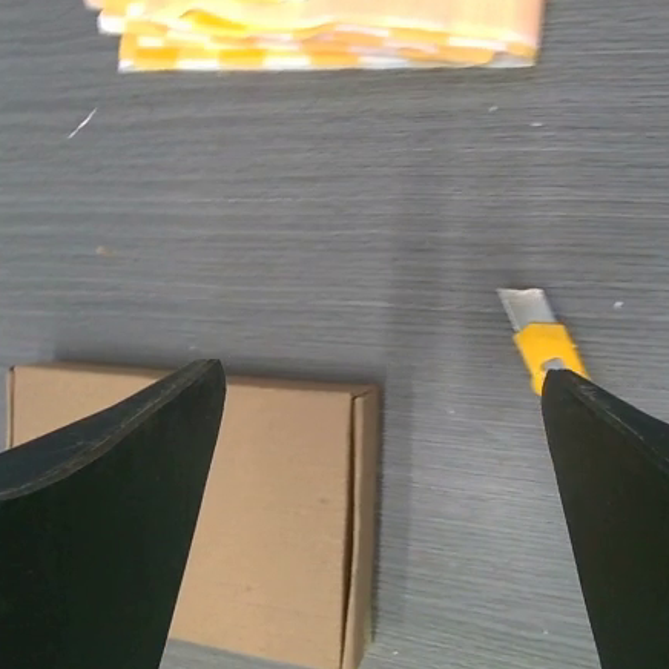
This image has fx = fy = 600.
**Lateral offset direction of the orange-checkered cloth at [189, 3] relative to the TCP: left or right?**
Left.

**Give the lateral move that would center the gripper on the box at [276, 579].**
Left by 5.0 centimetres.

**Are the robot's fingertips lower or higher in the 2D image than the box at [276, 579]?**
Higher.

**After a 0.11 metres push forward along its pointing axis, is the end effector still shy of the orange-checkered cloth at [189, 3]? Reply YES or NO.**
YES.

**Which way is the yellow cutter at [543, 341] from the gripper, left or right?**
Right.

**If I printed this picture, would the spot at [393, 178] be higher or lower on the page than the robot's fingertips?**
Higher.

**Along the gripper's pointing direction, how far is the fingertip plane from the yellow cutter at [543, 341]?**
8.1 centimetres.

